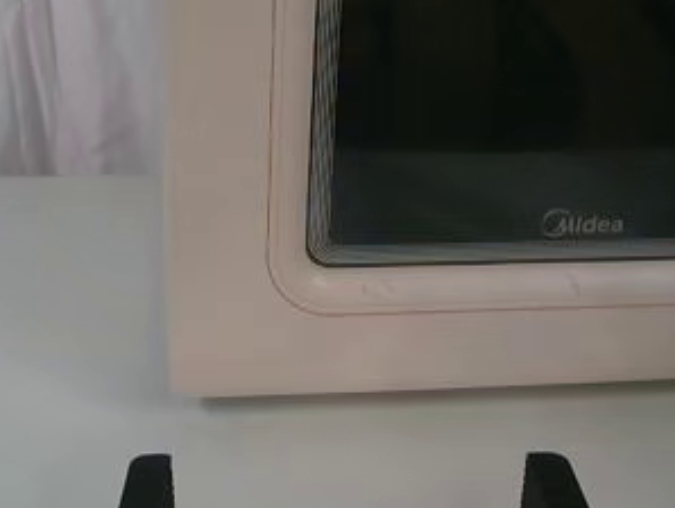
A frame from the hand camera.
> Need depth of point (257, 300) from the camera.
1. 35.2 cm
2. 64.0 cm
1. 35.2 cm
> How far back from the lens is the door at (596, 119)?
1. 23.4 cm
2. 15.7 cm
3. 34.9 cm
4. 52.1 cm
3. 34.9 cm
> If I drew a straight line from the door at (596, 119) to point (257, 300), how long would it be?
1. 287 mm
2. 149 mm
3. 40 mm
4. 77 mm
2. 149 mm
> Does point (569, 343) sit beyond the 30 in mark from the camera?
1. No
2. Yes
1. No
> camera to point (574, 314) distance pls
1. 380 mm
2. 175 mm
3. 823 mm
1. 380 mm
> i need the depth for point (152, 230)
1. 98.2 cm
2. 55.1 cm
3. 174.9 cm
2. 55.1 cm
